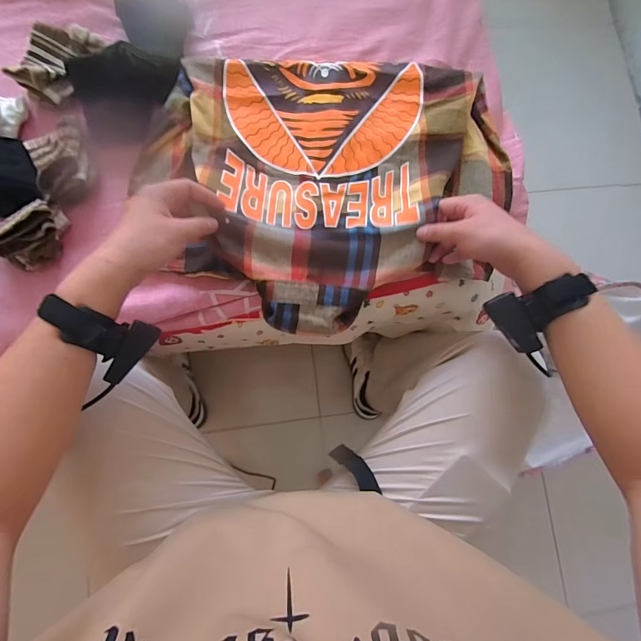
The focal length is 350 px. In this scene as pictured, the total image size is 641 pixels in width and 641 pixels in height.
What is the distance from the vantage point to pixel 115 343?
362mm

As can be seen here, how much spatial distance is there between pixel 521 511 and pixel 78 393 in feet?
3.949

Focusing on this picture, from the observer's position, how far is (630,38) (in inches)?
46.76

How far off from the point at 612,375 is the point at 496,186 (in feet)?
1.075

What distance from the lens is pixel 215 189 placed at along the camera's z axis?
462mm

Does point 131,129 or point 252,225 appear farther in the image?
point 131,129

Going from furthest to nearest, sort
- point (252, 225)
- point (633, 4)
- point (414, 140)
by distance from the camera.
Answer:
point (633, 4)
point (414, 140)
point (252, 225)

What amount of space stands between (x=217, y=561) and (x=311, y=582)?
0.083m

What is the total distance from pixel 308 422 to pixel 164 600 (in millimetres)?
719

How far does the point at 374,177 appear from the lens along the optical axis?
1.655 ft

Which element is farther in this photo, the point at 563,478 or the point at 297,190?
the point at 563,478

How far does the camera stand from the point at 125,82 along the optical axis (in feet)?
1.592

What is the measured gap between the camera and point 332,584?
11.75 inches

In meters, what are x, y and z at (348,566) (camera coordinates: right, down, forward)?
(0.025, 0.219, 0.316)

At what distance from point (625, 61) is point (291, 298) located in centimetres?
158.6

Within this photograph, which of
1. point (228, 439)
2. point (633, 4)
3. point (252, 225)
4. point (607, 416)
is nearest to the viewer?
point (607, 416)

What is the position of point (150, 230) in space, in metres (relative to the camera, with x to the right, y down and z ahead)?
(-0.173, -0.092, 0.363)

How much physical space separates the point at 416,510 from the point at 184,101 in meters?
0.652

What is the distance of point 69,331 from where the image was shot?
12.81 inches

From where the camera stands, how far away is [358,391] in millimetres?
914

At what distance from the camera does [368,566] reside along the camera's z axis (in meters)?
0.313

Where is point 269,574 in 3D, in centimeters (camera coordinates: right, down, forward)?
(-4.4, 22.1, 30.8)
